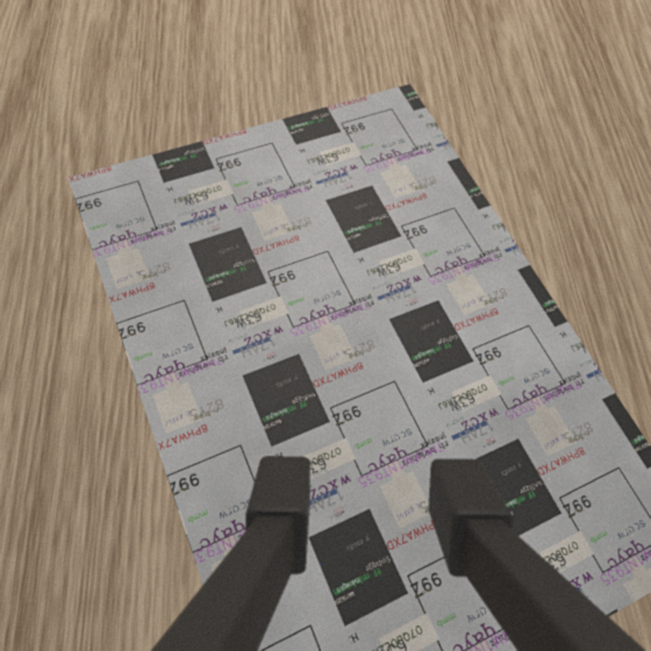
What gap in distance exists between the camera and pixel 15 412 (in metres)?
0.249

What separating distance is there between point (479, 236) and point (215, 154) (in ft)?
0.505

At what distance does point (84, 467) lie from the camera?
24.1cm

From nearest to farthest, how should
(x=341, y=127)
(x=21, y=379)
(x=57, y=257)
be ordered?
(x=21, y=379)
(x=57, y=257)
(x=341, y=127)

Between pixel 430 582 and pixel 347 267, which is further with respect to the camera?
pixel 347 267

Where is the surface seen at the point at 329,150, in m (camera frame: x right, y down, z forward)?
(0.002, -0.101, 0.324)

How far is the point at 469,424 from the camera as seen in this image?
0.263 metres

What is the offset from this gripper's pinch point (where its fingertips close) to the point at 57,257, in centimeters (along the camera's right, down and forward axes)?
(-14.4, -6.9, 15.7)

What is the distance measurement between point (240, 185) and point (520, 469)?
0.667 feet

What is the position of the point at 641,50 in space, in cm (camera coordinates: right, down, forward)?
(21.5, -18.7, 38.3)

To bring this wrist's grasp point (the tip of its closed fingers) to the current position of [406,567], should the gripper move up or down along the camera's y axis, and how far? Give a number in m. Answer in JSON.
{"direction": "down", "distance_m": 0.066}

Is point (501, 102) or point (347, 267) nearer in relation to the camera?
point (347, 267)

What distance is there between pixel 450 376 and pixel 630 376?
0.302ft

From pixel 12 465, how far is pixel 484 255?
24.8 cm

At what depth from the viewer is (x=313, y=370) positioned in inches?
10.55

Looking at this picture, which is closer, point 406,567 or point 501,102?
point 406,567

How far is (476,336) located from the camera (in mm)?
282

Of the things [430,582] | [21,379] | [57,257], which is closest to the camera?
[430,582]

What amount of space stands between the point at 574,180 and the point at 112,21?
0.300 meters

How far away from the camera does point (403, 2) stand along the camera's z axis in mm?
384

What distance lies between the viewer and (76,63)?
336mm

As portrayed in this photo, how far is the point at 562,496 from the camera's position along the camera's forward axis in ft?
0.829

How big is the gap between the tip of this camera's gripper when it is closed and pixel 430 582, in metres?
0.134

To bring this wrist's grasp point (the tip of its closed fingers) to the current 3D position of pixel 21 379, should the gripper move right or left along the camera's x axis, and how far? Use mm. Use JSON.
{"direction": "left", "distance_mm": 147}

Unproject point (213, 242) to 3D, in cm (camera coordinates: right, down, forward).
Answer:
(-5.8, -4.3, 29.3)

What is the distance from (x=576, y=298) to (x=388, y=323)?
0.336 ft

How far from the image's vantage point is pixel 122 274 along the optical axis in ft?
0.920
